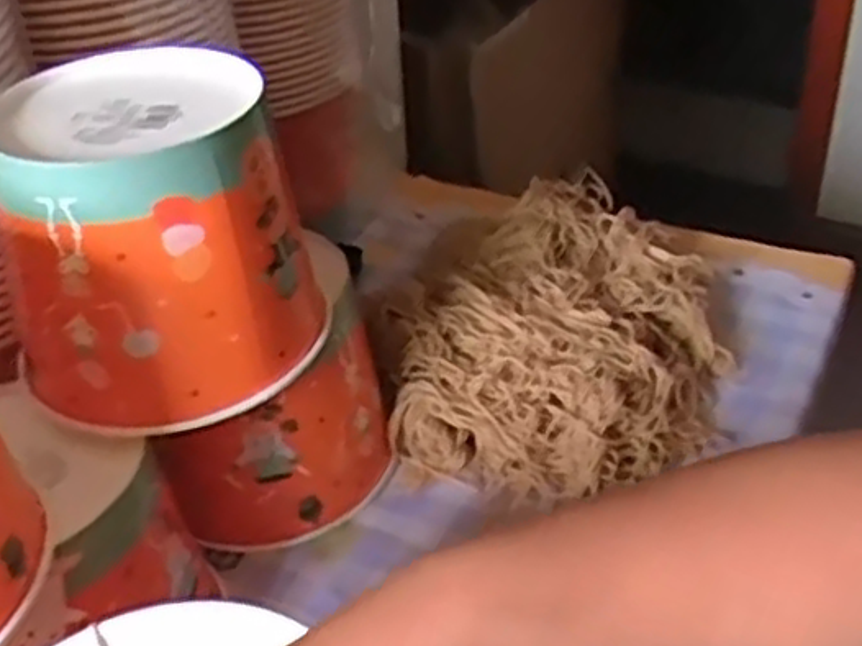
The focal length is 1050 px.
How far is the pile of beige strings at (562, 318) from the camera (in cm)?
72.1
